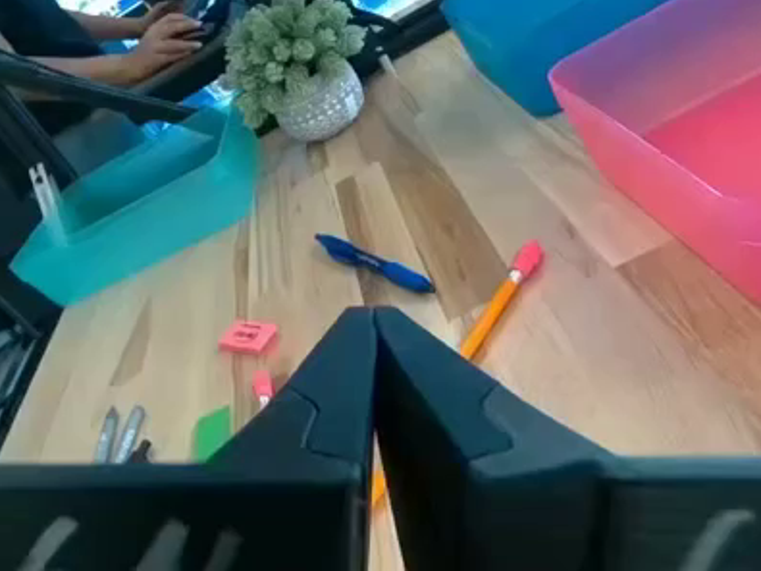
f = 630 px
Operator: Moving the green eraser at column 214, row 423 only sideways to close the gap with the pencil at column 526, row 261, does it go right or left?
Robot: right
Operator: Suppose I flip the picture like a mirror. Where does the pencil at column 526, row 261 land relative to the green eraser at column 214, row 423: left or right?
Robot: left
